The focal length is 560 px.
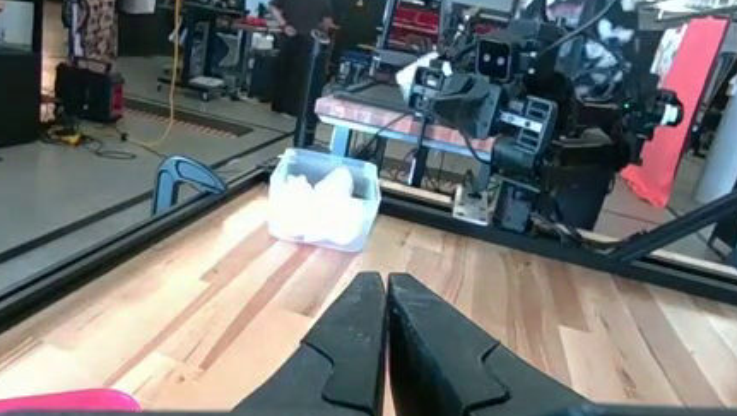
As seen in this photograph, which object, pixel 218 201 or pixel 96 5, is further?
pixel 96 5

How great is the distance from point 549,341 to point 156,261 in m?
0.380

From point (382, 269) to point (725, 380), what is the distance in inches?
13.36

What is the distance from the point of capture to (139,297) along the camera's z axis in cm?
45.0

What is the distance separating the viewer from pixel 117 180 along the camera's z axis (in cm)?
320.1

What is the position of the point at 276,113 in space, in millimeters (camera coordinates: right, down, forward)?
(-954, -966, 5642)

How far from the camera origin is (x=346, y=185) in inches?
29.32

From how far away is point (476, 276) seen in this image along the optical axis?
647 mm

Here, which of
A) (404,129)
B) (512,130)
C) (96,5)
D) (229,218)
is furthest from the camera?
(96,5)

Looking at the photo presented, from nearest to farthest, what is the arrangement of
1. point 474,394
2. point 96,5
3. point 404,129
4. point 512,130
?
point 474,394 < point 512,130 < point 404,129 < point 96,5

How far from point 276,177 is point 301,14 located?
14.898 ft

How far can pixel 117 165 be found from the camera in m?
3.428

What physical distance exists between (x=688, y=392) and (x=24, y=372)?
0.521m

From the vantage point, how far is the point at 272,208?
2.020 ft

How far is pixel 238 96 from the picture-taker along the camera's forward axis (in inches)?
223.77

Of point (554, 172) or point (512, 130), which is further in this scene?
point (554, 172)

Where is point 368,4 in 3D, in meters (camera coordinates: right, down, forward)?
(-0.006, -1.726, 4.685)

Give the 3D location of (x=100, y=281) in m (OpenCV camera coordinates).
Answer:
(-0.229, 0.063, 0.459)

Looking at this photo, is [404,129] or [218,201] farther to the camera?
[404,129]

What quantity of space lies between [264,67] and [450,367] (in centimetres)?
581.9

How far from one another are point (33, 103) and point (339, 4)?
100.39 inches

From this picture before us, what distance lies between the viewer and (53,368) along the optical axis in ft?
1.136

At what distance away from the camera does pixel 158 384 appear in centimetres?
35.6
